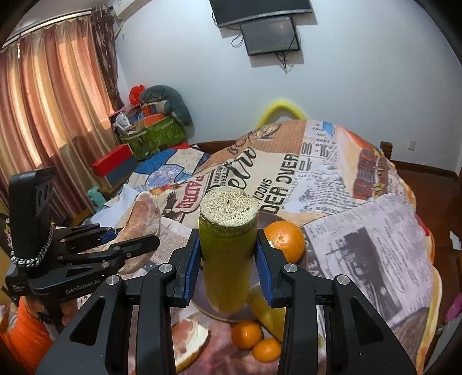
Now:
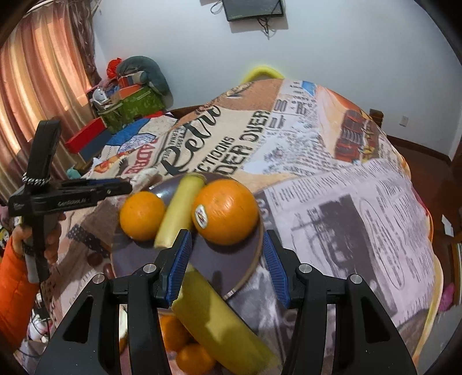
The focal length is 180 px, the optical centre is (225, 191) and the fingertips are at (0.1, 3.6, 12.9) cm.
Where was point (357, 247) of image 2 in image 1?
[371, 264]
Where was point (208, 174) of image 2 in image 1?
[260, 213]
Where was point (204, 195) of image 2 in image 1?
[270, 233]
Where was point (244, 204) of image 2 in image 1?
[298, 238]
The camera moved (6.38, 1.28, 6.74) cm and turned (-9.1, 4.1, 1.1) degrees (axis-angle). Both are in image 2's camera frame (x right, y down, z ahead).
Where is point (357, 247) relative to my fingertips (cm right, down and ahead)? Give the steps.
Match in image 1: (371, 264)
Lens distortion: too large to triangulate
Depth by eye ≈ 15.4 cm
Right of the camera ≈ 14.8 cm
Down from the camera ≈ 6.3 cm
Offset = (right, down, depth) − fingertips = (14.8, 6.3, 15.4) − (0.1, 3.6, 12.9) = (14.7, 2.7, 2.5) cm
Between the fingers? no
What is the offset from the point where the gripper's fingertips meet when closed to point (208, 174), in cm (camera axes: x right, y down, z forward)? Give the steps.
Match in image 1: (260, 213)
Lens distortion: small
Corrected for the turn = (260, 213) rotated by (9.1, -4.1, -1.1) degrees = (247, 184)
Shift in x = 247 − 208 = 39 px
Pixels from centre = 247 − 225 = 22 px
Depth = (focal length × move right − pixels from centre × move ahead) / shift = (180 × 6.38 − 22 × 6.74) / 39 = (1148.4 − 148.28) / 39 = 1000.12 / 39 = 25.6 cm
Right of the camera = (x − centre x) × depth / focal length = (208 − 225) × 25.6 / 180 = -2.4 cm
Down from the camera = (y − centre y) × depth / focal length = (174 − 191) × 25.6 / 180 = -2.4 cm
Offset = (right, down, depth) − fingertips = (-2.4, -2.4, 25.6) − (0.1, 3.6, 12.9) = (-2.5, -6.0, 12.7) cm
Between the fingers? no
